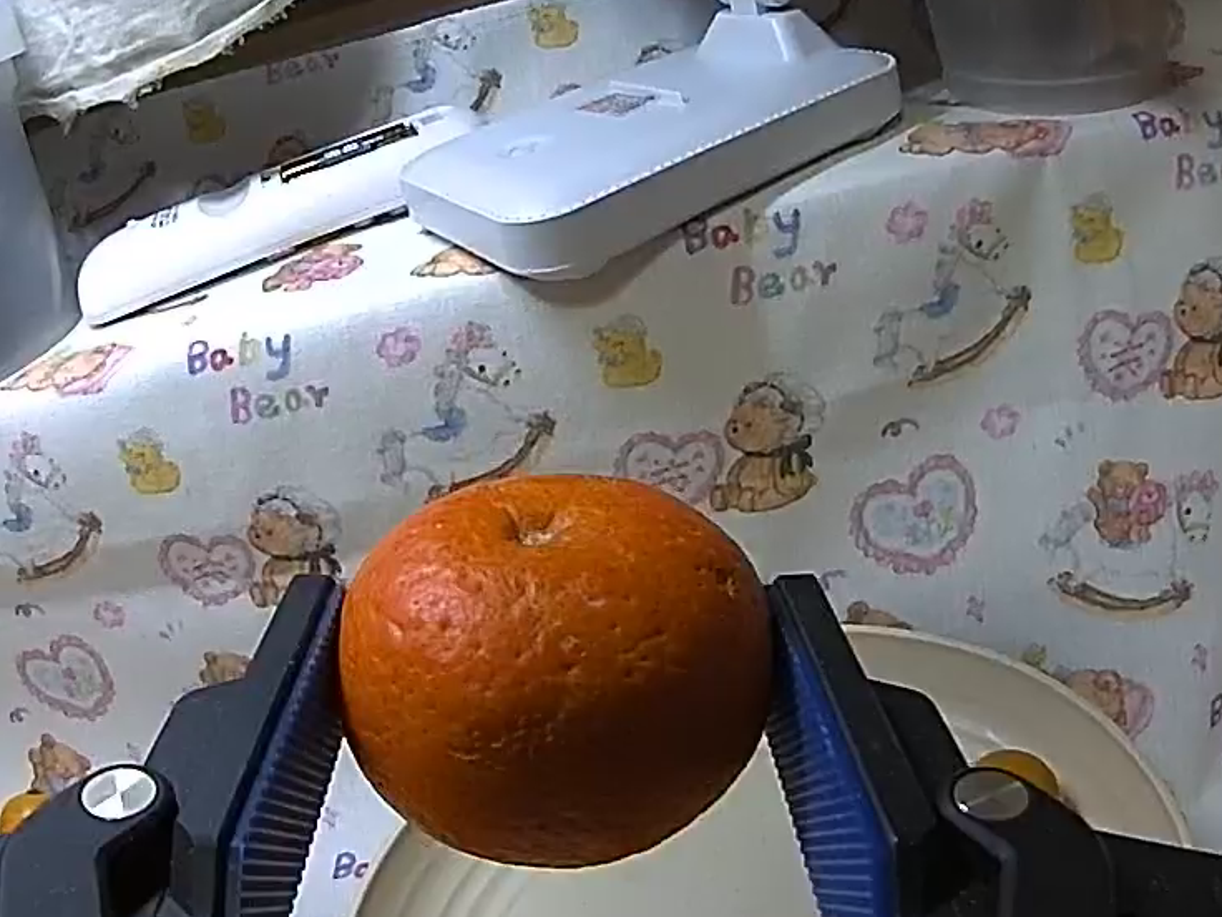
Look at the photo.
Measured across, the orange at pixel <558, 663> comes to 4.4 centimetres.
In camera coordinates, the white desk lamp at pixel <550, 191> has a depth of 23.5 centimetres.
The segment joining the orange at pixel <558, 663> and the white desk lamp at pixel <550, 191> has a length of 15.7 centimetres.
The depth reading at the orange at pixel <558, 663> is 9.2 centimetres.
